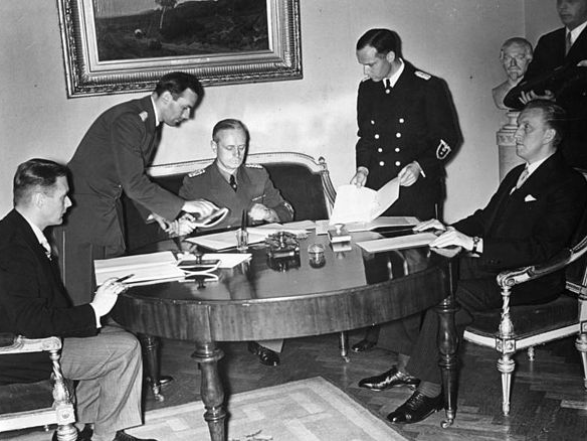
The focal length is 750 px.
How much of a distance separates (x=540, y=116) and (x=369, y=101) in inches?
53.6

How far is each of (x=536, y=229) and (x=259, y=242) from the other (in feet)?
4.64

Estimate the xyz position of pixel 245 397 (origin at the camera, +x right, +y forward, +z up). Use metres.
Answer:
(-0.27, 4.25, -0.99)

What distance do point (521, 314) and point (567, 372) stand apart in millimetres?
772

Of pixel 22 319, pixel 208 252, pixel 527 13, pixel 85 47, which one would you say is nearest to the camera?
pixel 22 319

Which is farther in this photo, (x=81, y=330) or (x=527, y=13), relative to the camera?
(x=527, y=13)

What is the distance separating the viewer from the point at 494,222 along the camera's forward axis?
4260mm

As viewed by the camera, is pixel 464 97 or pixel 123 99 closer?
pixel 123 99

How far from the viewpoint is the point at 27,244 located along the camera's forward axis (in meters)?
3.14

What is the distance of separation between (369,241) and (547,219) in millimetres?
928

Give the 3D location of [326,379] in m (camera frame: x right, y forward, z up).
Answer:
(0.19, 4.46, -0.94)

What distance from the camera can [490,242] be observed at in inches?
146

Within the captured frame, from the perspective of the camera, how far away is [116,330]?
11.5 ft

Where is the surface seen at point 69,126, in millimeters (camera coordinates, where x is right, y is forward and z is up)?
(-1525, 5135, 641)

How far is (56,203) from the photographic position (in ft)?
10.8

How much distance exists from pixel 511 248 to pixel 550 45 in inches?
85.0

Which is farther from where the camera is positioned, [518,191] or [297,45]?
[297,45]

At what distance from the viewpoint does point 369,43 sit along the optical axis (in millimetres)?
4566

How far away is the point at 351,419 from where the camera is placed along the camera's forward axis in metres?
3.87

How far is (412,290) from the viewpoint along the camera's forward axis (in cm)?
308

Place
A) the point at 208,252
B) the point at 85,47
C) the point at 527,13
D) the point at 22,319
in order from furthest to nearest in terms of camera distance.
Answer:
the point at 527,13
the point at 85,47
the point at 208,252
the point at 22,319

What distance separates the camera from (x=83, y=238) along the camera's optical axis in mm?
4287

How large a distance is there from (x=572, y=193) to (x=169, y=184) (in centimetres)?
270
